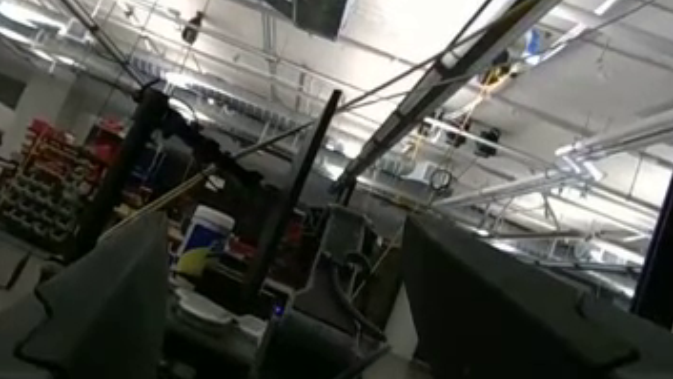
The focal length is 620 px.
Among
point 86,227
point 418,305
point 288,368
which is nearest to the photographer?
point 418,305

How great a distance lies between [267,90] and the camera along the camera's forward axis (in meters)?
5.213

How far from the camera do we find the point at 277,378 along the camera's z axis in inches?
15.99

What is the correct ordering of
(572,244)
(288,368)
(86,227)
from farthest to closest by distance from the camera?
(572,244), (86,227), (288,368)

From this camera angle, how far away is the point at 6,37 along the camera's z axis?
4446 millimetres

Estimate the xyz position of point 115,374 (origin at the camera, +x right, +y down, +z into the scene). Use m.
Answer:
(-0.026, 0.022, 0.071)

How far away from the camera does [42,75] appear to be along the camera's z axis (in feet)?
14.802

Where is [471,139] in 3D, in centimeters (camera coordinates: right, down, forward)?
(102.4, -39.5, 501.0)

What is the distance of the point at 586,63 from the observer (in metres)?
3.760

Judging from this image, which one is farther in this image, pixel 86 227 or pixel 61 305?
pixel 86 227

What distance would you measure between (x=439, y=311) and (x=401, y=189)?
5.070 meters

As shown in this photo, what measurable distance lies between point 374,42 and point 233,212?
267.6cm

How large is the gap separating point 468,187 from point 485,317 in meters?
5.212

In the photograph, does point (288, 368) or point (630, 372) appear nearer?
point (630, 372)

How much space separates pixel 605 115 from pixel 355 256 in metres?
4.122

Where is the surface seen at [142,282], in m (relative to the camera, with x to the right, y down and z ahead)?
(-0.026, 0.013, 0.081)

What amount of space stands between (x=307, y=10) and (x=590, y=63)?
1.637 metres

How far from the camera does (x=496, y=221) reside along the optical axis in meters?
5.313

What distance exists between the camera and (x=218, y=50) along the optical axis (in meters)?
4.978

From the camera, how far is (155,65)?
491.8 centimetres

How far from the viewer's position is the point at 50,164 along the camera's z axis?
4037 millimetres

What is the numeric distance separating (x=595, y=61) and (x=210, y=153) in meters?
2.883

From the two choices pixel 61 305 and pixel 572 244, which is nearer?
pixel 61 305
